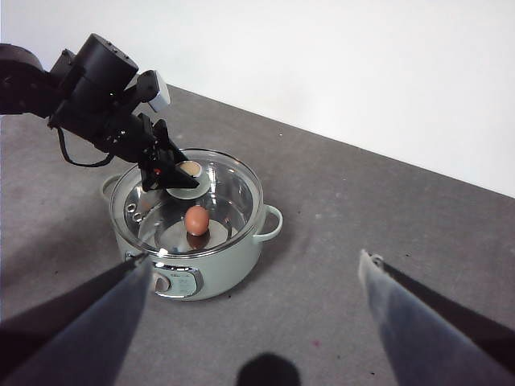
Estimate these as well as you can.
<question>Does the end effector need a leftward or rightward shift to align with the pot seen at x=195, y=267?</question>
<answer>I'd say left.</answer>
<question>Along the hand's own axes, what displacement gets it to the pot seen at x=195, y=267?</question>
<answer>You'd move 9.6 centimetres to the left, 21.4 centimetres down and 32.6 centimetres forward.</answer>
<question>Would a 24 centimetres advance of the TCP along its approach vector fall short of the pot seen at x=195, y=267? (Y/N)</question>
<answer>Y</answer>
